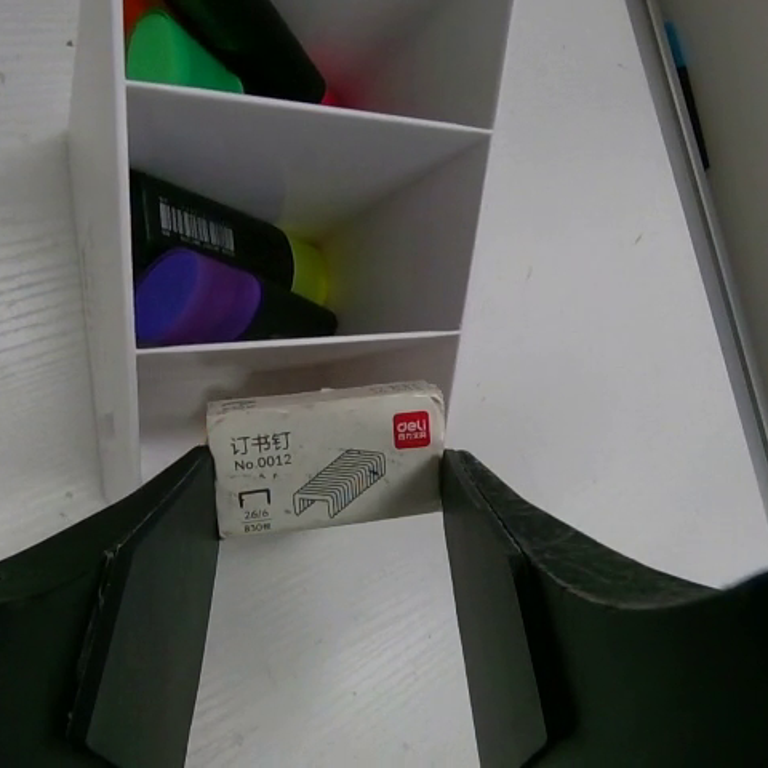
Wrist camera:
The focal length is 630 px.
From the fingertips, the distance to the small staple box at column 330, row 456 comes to 0.8 centimetres.
